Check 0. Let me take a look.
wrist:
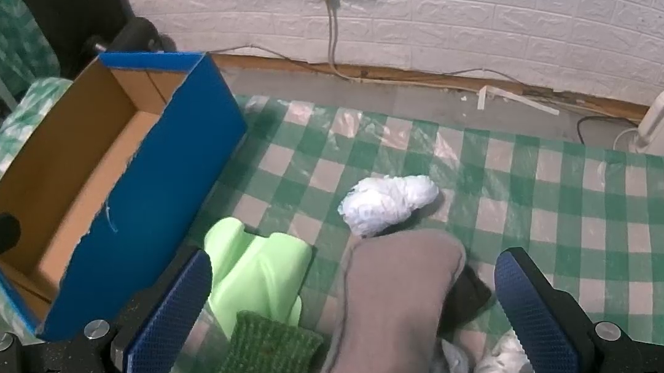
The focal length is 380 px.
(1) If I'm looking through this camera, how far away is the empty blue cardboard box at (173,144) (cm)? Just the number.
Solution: 31.7
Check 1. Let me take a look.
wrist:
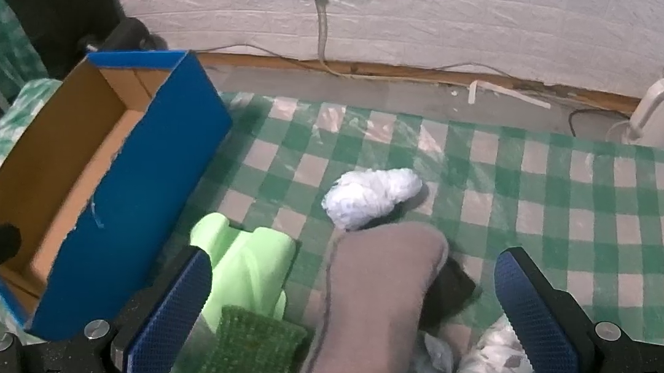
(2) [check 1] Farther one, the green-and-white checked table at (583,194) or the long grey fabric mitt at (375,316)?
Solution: green-and-white checked table
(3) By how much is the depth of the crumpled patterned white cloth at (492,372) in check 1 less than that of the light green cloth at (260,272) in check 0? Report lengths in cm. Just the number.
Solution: 8.2
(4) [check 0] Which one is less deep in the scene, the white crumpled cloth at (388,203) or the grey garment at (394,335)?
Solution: grey garment
